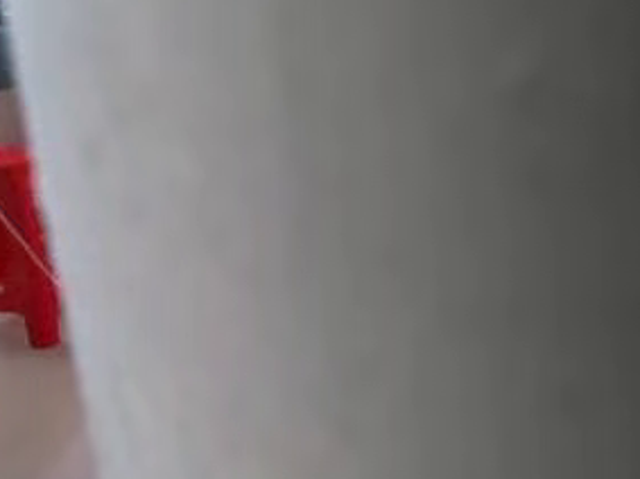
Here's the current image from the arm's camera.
**Checking: how far is pixel column 485, row 32 from the leg at column 532, row 299? In inches, please.**
0.5 inches

**Checking: how far is pixel column 442, row 21 from pixel column 258, row 136? In inches, please.**
0.4 inches

**Checking: how far is pixel column 376, row 468 from pixel column 132, row 84? In inches, please.**
0.9 inches

**Checking: how far is pixel column 218, row 138 from pixel column 591, row 290?
[A] 1.6 inches
[B] 0.8 inches**
[B] 0.8 inches

